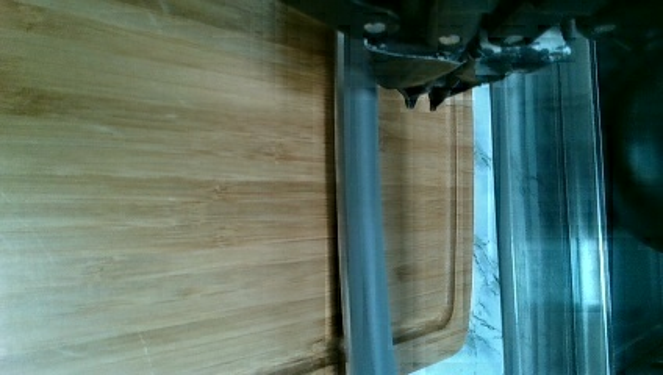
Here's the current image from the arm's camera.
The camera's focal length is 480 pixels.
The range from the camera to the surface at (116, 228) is one hundred thirty-four millimetres.
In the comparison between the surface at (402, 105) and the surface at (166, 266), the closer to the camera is the surface at (166, 266).
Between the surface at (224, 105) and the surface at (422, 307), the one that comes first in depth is the surface at (224, 105).
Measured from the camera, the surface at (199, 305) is one hundred forty-nine millimetres away.
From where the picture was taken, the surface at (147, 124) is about one hundred forty-two millimetres away.
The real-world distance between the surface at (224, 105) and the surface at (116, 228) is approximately fifty-two millimetres.
